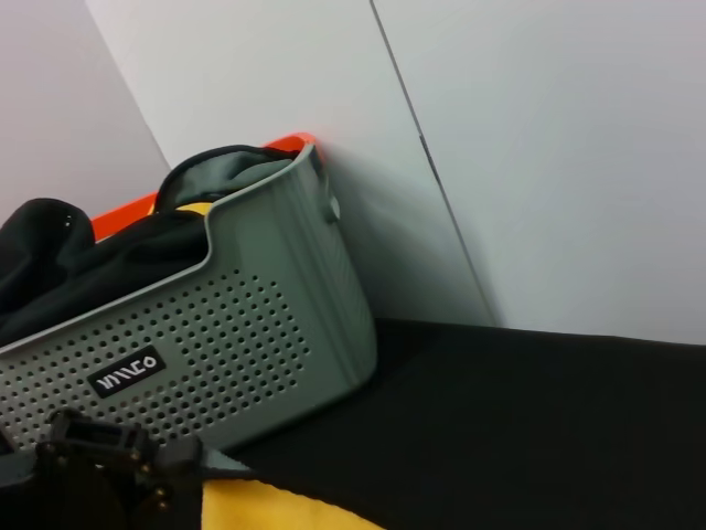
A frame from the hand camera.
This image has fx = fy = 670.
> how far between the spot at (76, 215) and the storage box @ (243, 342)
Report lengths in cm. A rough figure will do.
Approx. 18 centimetres.
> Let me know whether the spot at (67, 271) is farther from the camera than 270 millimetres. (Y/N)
Y.
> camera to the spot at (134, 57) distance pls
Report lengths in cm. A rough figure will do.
Approx. 78 centimetres.
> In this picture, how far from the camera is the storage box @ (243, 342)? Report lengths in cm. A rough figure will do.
Approx. 51 centimetres.
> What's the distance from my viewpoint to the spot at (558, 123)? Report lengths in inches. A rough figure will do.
Approx. 19 inches.
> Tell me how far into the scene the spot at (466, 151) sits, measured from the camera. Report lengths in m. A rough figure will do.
Approx. 0.54 metres.
